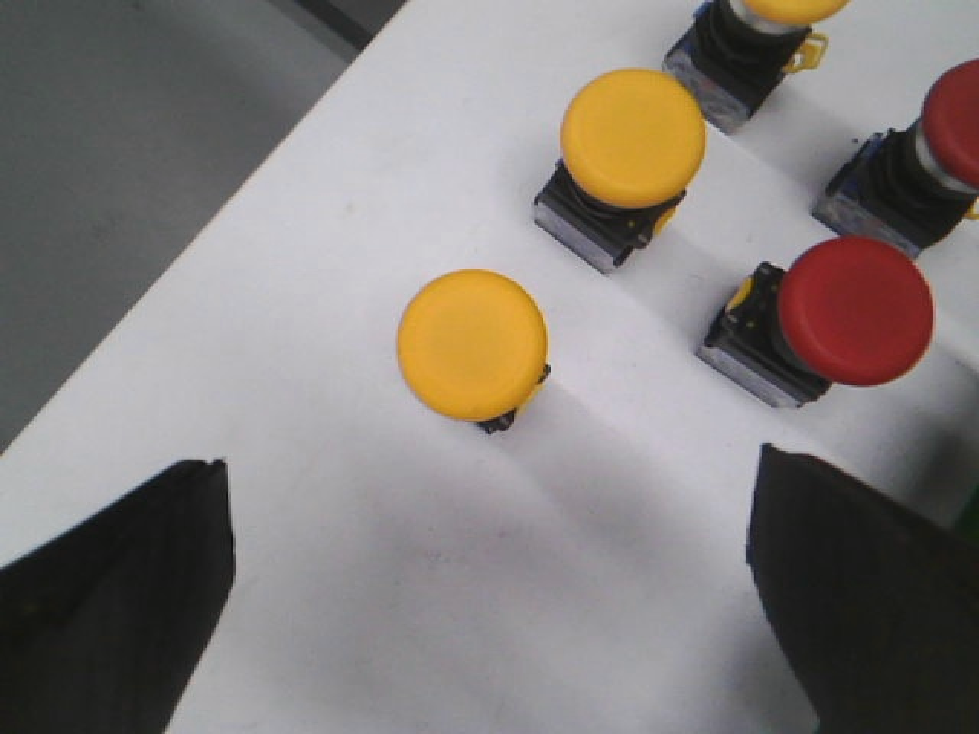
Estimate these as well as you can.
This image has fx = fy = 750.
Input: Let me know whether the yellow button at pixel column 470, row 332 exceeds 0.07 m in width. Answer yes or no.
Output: no
